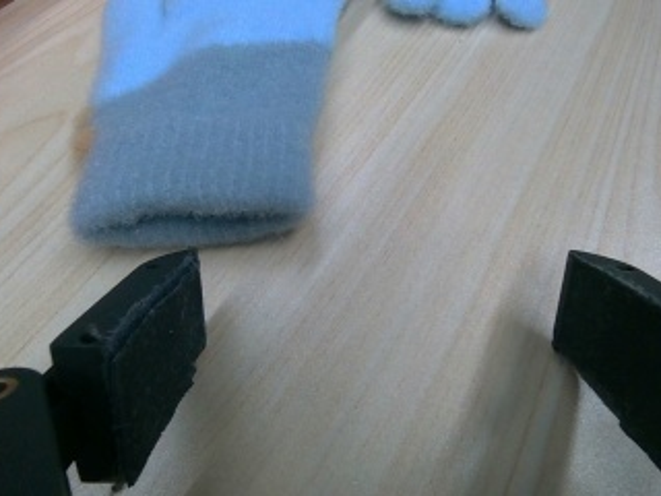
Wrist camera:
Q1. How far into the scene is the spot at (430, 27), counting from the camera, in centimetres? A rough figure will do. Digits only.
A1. 15

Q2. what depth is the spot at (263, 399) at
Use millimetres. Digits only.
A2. 97

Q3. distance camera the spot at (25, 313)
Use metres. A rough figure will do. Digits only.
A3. 0.11

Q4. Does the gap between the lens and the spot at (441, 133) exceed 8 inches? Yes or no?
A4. no

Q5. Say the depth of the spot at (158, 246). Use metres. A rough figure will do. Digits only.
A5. 0.11

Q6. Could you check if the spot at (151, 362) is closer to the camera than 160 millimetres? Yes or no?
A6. yes

